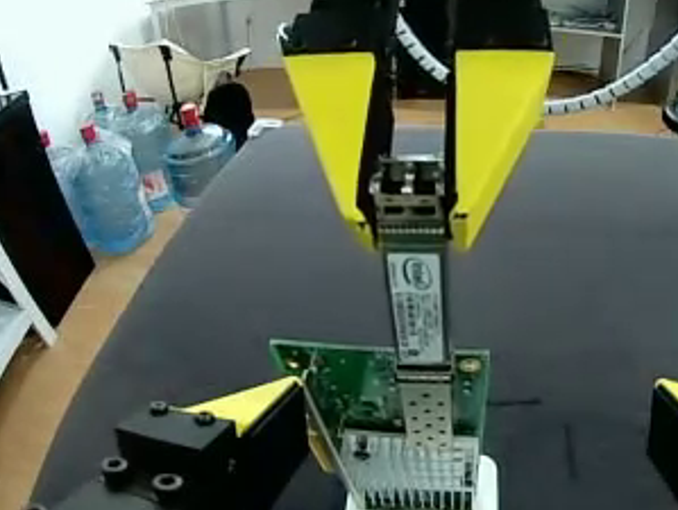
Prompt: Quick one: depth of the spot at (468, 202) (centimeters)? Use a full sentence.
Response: The distance between the lens and the spot at (468, 202) is 8.3 cm.

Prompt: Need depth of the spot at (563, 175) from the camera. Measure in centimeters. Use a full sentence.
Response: The depth of the spot at (563, 175) is 44.6 cm.

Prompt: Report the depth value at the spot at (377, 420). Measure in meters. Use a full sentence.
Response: Seen from the camera, the spot at (377, 420) lies at a depth of 0.159 m.

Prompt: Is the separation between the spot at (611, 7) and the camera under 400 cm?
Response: yes

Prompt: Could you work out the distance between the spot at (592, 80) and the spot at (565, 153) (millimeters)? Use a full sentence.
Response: As the crow flies, the spot at (592, 80) to the spot at (565, 153) is 2457 mm.

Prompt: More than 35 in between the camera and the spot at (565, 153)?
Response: no

